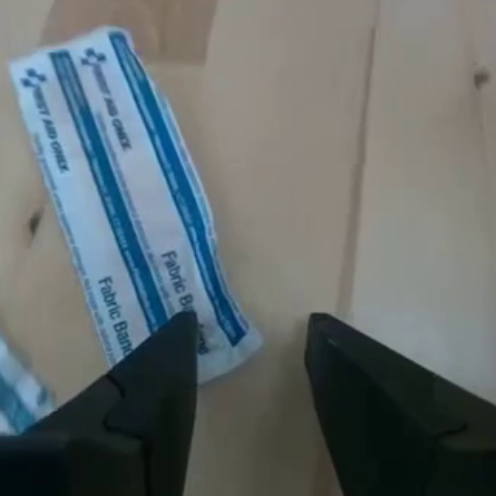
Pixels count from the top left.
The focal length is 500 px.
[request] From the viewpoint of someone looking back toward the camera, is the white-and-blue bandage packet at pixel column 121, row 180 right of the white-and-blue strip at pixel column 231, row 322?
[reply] yes
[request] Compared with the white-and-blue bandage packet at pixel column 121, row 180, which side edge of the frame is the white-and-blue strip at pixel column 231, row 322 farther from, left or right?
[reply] left
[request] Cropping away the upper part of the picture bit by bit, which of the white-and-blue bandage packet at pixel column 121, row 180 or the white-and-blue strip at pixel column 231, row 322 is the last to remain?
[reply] the white-and-blue strip
